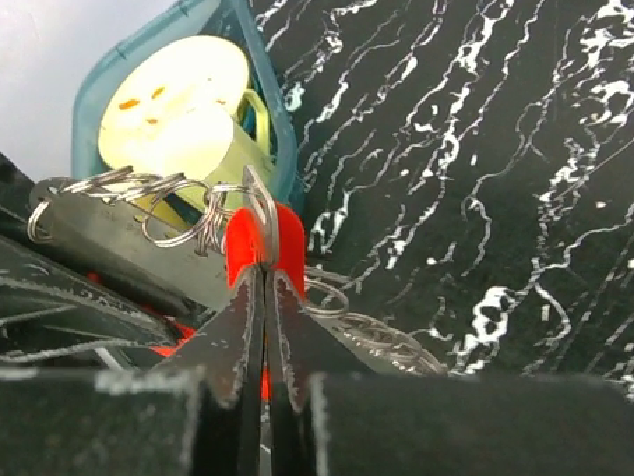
Operator: 0.2 metres: is the spot at (421, 229) farther than that from the camera? Answer yes or no.
Robot: yes
Operator: Estimate the distance that separates the spot at (80, 295) and the spot at (552, 432).
Robot: Estimated: 0.171 metres.
Operator: Find the distance between the spot at (13, 225) and the camera.
Robot: I'd estimate 0.178 metres.
Operator: The spot at (421, 229) is how far from the spot at (13, 225)?
Robot: Around 0.340 metres, point to point.
Operator: What's the camera-distance offset of the spot at (180, 85) beyond the spot at (238, 137)?
Robot: Around 0.195 metres, I think.
Operator: Give the range difference of the spot at (543, 339) relative to the spot at (552, 432).
Robot: 0.351 metres.
